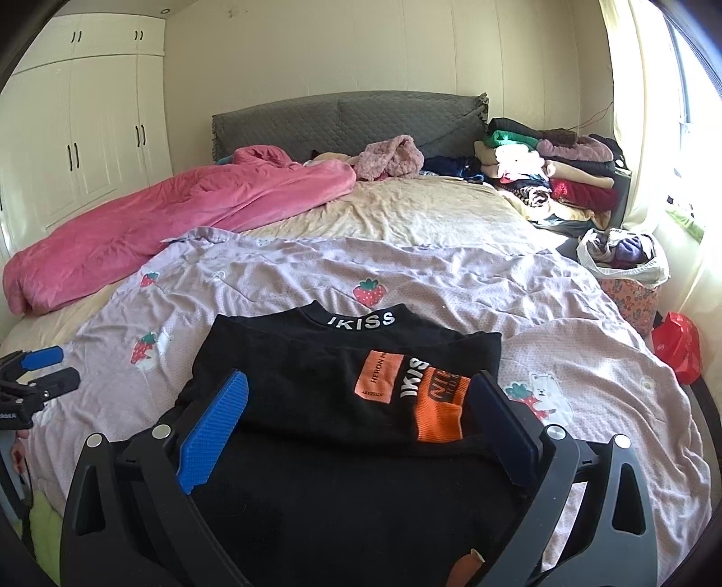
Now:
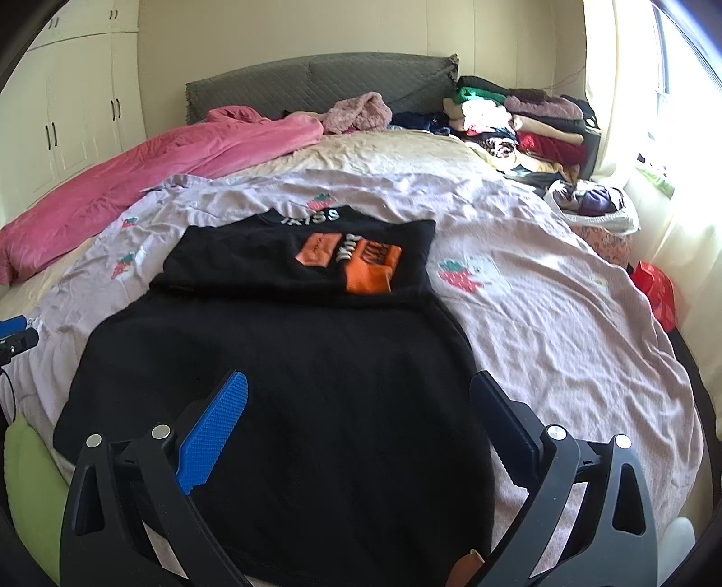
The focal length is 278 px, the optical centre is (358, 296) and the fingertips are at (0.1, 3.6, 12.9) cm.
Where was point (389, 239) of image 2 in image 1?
[455, 363]
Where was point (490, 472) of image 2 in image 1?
out of view
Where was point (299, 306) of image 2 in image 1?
[362, 457]
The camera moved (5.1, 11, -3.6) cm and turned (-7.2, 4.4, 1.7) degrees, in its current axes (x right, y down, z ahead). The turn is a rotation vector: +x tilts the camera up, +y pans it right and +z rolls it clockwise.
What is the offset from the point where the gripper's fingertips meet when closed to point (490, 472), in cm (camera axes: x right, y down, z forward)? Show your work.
Same point in image 1: out of view, so can't triangulate
Depth ≈ 14.1 cm
Right of the camera ≈ 8.7 cm
Down from the camera ≈ 11.6 cm
From the fingertips = (right, down, depth) − fingertips = (8.7, 11.6, 14.1) − (0.1, 3.6, 12.9) = (8.6, 8.0, 1.2) cm
Between the fingers? no
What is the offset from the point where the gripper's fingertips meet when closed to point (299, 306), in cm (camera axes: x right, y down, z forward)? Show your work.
Same point in image 1: (362, 457)
Lens distortion: too large to triangulate
Depth ≈ 28.3 cm
Right of the camera = (x − centre x) × depth / focal length = (299 − 358) × 28.3 / 278 = -6.0 cm
Down from the camera = (y − centre y) × depth / focal length = (306 − 296) × 28.3 / 278 = 1.0 cm
From the fingertips = (right, down, depth) − fingertips = (-6.0, 1.0, 28.3) − (0.1, 3.6, 12.9) = (-6.1, -2.6, 15.4) cm
Between the fingers? no
